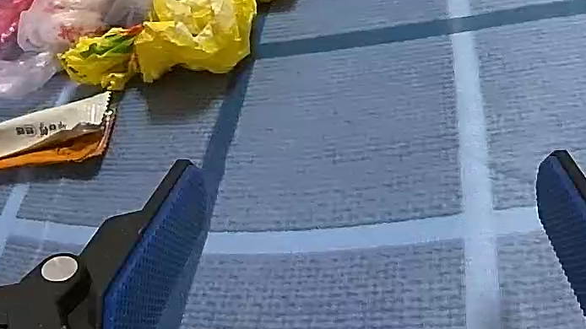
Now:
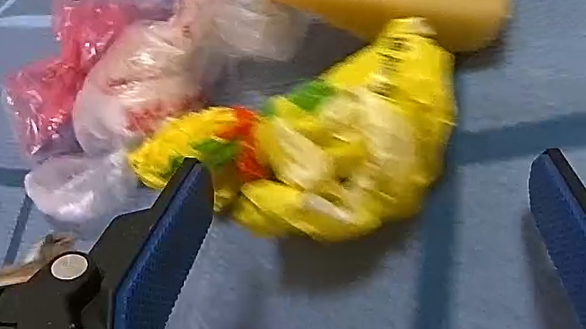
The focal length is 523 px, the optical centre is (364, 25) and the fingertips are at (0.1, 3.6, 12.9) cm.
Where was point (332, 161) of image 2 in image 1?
[193, 19]
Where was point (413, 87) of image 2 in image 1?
out of view
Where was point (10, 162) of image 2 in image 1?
out of view
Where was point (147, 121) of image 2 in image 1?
[72, 34]
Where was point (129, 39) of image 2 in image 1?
out of view
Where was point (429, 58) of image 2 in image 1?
out of view
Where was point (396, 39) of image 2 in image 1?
out of view
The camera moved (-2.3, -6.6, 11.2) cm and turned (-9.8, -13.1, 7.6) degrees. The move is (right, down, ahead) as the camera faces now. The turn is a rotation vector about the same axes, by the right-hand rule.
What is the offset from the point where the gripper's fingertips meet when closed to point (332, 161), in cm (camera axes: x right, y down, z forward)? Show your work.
Match in image 1: (193, 19)
Lens distortion: small
Corrected for the turn = (193, 19) rotated by (9.8, 13.1, -7.6) degrees = (312, -55)
Shift in y = -55 - 161 = -216 px
Pixels from centre = -55 - 25 = -80 px
Depth = (focal length * move down - pixels from centre * move ahead) / shift = (523 * (-6.6) - (-80) * 11.2) / (-216) = (-3451.8 - (-896)) / (-216) = -2555.8 / (-216) = 11.8 cm
Right of the camera = (x - centre x) * depth / focal length = (332 - 364) * 11.8 / 523 = -0.7 cm
Down from the camera = (y - centre y) * depth / focal length = (161 - 25) * 11.8 / 523 = 3.1 cm
Offset = (right, down, depth) - fingertips = (-0.7, 3.1, 11.8) - (0.1, 3.6, 12.9) = (-0.8, -0.5, -1.1) cm
Is that point where the fingertips would close? yes
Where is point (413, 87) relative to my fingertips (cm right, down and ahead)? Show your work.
Match in image 1: out of view, so can't triangulate
Depth ~ 13.6 cm
Right of the camera = (x - centre x) * depth / focal length = (413 - 364) * 13.6 / 523 = 1.3 cm
Down from the camera = (y - centre y) * depth / focal length = (87 - 25) * 13.6 / 523 = 1.6 cm
Offset = (right, down, depth) - fingertips = (1.3, 1.6, 13.6) - (0.1, 3.6, 12.9) = (1.2, -2.0, 0.7) cm
Is that point where the fingertips would close? no
